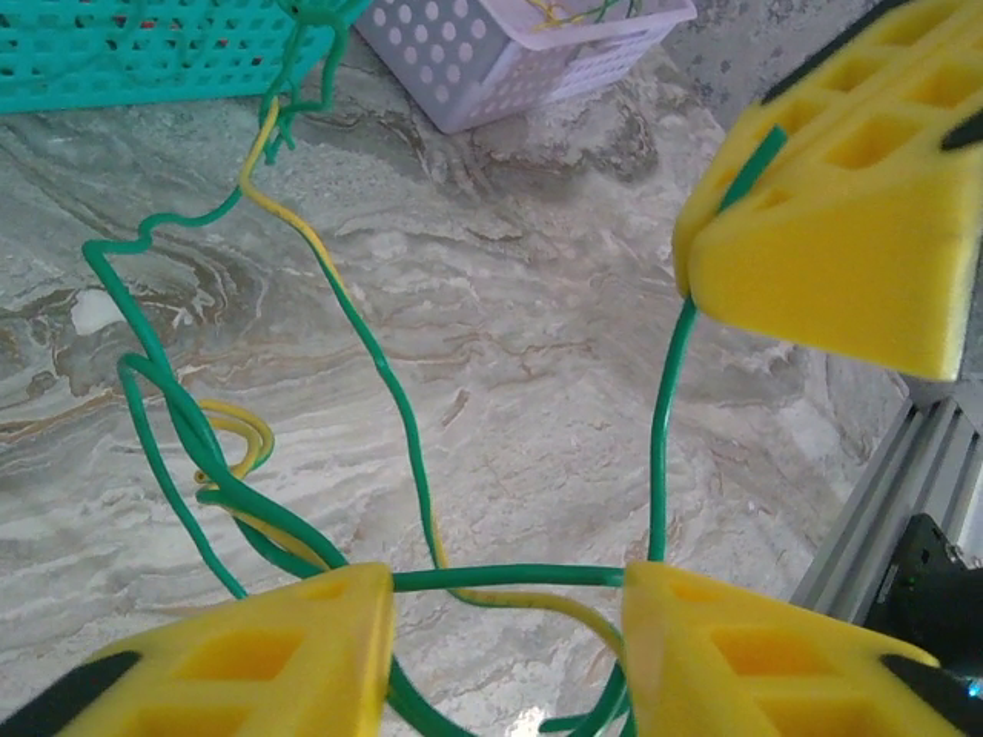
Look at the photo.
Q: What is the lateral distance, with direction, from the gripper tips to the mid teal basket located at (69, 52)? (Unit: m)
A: 0.154 metres left.
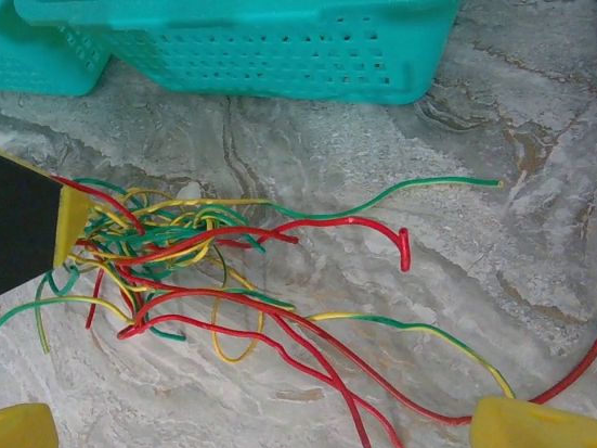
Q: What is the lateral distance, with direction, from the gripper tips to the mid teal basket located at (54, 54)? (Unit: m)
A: 0.151 metres left.
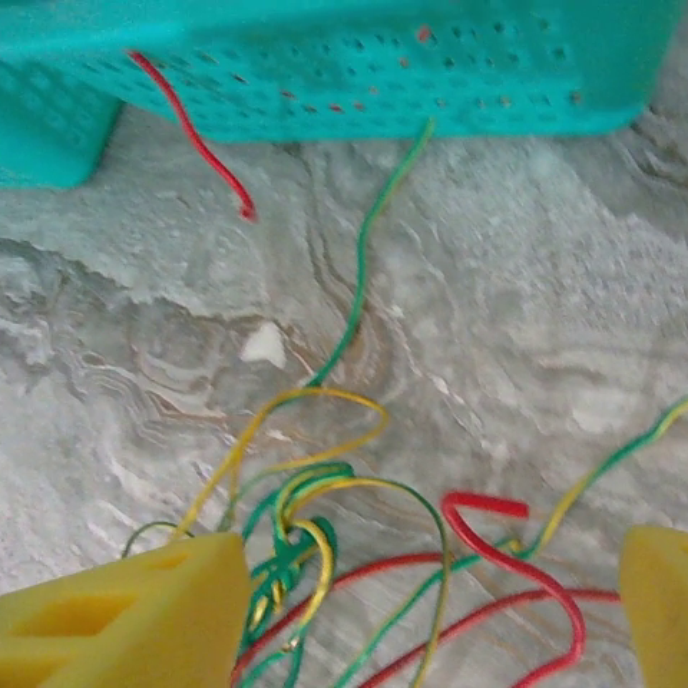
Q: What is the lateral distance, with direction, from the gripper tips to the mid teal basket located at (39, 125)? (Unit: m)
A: 0.176 metres left.
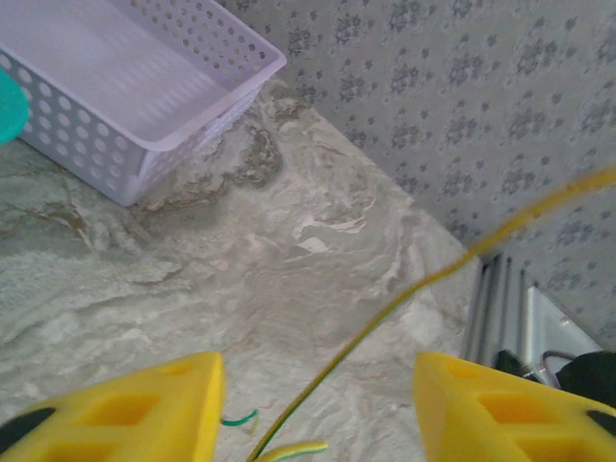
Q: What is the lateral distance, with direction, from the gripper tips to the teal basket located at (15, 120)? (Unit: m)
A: 0.149 metres left.
